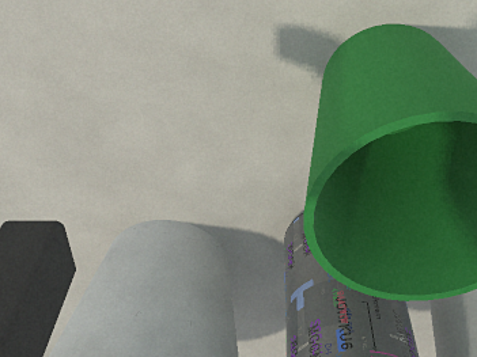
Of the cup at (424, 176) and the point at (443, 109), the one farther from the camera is the cup at (424, 176).
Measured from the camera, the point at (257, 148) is two hundred fifty-seven millimetres away.
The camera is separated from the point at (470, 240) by one hundred ninety-five millimetres.
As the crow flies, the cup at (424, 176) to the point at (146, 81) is one hundred twenty millimetres.
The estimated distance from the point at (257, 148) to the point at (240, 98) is twenty-eight millimetres.
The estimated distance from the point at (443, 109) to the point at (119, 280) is one hundred sixty-two millimetres.
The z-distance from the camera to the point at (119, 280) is two hundred fifty-three millimetres.
